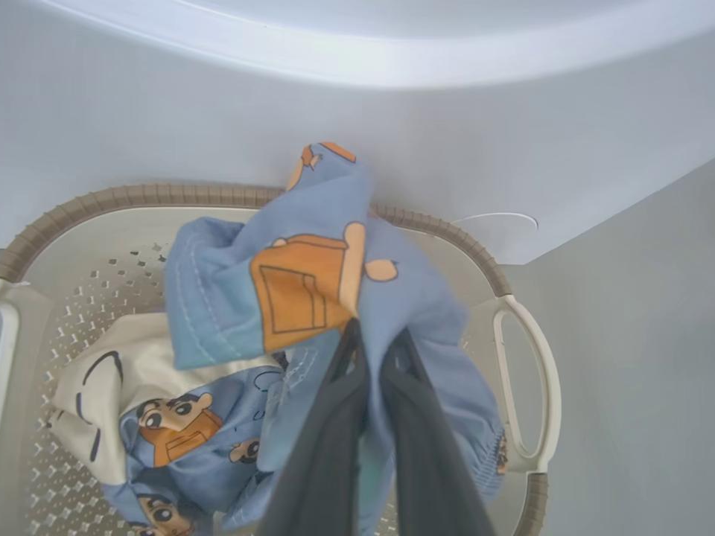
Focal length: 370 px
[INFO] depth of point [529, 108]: 17.9 cm
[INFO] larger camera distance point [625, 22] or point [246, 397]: point [246, 397]
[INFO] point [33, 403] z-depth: 19.0 cm
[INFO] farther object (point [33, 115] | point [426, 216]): point [426, 216]
